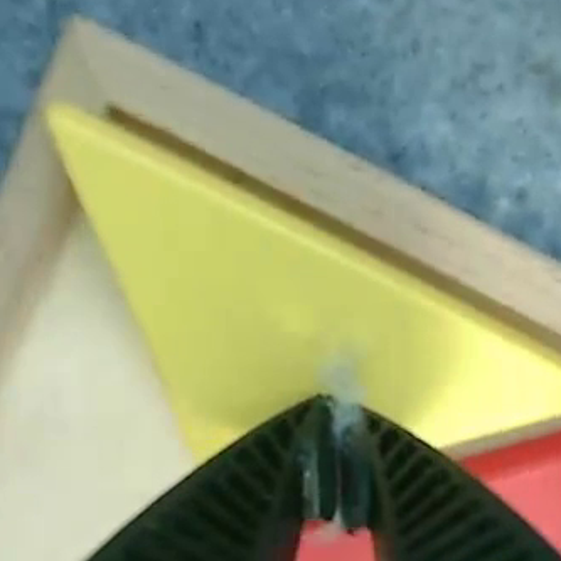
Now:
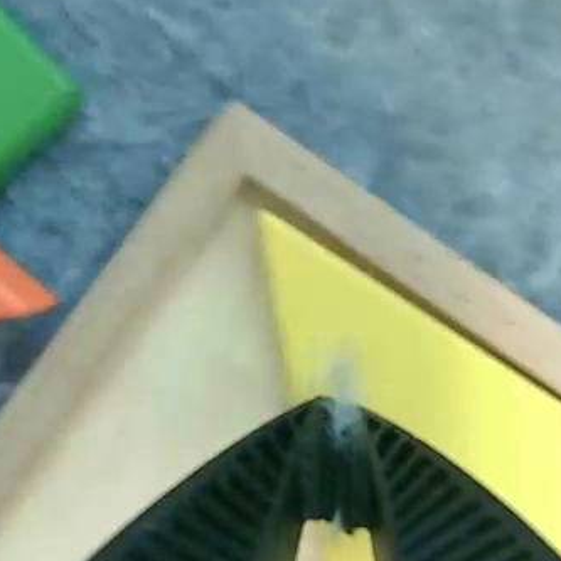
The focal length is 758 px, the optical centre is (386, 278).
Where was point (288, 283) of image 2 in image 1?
[207, 265]
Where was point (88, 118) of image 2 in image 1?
out of view
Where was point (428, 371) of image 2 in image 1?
[362, 346]
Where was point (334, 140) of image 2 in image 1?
[244, 90]
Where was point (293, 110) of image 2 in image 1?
[194, 57]
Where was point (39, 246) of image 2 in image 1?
out of view
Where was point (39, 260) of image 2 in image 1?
out of view
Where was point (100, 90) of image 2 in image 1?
out of view
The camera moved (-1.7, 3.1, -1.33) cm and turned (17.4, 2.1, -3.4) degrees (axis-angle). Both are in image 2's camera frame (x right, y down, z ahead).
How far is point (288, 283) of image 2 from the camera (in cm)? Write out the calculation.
In image 1: (207, 265)
Lens distortion: small
With the camera's turn undone = (207, 265) rotated by (-17.4, -2.1, 3.4) degrees = (163, 490)
Parallax in y = 490 - 283 = 207 px
Pixels from centre = 490 - 278 = 212 px
Depth = (focal length * move down - pixels from centre * move ahead) / parallax = (758 * 3.1 - 212 * (-1.33)) / 207 = (2349.8 - (-281.96)) / 207 = 2631.76 / 207 = 12.7 cm
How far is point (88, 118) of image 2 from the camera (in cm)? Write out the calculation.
In image 1: out of view, so can't triangulate
Depth ~ 13.5 cm
